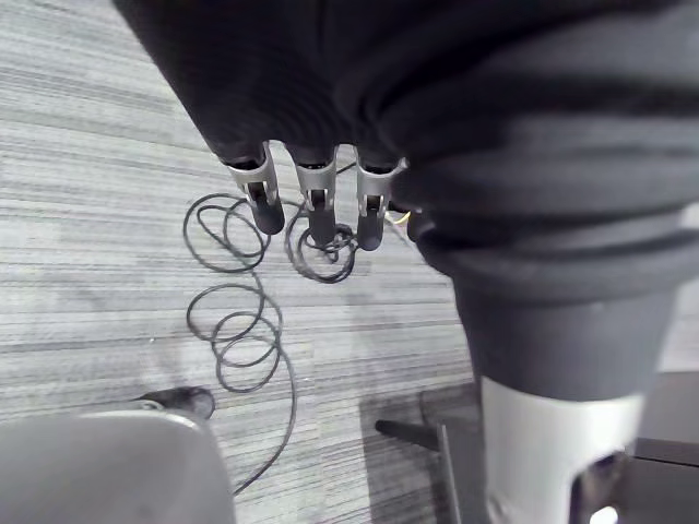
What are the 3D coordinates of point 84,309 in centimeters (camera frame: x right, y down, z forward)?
(-42.2, 5.4, 51.0)

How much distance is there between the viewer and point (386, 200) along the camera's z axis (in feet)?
0.445

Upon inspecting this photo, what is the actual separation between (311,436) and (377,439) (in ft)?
0.464

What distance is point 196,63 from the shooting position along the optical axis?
0.202 feet

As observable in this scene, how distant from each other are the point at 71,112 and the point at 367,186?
0.707m

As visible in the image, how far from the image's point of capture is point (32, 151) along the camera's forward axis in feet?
1.728

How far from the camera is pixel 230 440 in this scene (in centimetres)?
55.5

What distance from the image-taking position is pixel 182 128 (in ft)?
2.123

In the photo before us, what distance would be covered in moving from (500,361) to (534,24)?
0.159ft

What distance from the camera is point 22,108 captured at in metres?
0.533

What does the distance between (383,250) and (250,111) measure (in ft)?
2.378

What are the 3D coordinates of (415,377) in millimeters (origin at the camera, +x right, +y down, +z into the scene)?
(126, 233, 749)

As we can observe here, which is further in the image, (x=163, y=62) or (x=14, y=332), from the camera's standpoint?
(x=14, y=332)

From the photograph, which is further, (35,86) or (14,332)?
(35,86)

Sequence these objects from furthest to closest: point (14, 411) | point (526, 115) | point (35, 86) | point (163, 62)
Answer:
point (35, 86)
point (14, 411)
point (163, 62)
point (526, 115)

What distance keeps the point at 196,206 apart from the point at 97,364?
30.1 centimetres

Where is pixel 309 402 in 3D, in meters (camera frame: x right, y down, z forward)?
(-0.095, 0.243, 0.630)

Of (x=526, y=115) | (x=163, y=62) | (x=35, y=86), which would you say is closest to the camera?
(x=526, y=115)

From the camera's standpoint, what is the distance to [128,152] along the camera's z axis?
0.593 metres

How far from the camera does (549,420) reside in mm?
55

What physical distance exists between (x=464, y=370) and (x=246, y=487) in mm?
533

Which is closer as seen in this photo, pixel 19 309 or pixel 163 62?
pixel 163 62

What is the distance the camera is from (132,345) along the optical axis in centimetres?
52.6
